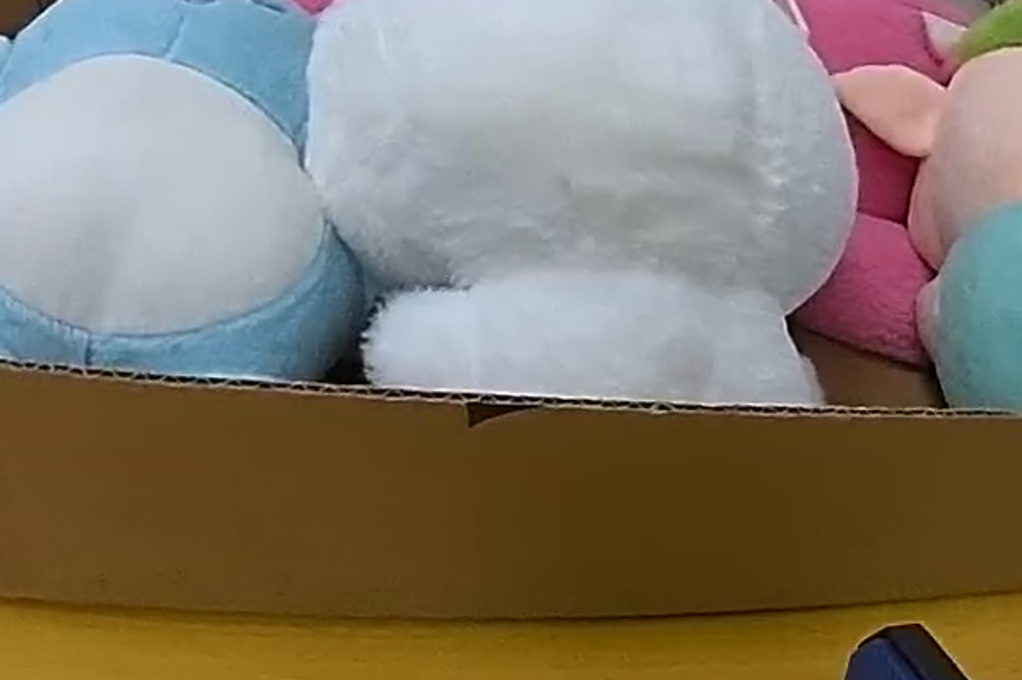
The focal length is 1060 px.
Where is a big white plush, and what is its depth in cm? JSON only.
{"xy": [580, 154], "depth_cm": 23.9}
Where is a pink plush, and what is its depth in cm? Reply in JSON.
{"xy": [881, 272], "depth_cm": 35.5}
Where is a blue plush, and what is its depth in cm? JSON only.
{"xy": [118, 214], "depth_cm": 24.9}
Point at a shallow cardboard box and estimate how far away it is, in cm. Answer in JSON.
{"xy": [477, 504], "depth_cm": 23.0}
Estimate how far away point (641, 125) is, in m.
0.237
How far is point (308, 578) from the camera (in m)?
0.245
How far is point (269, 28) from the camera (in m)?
0.303
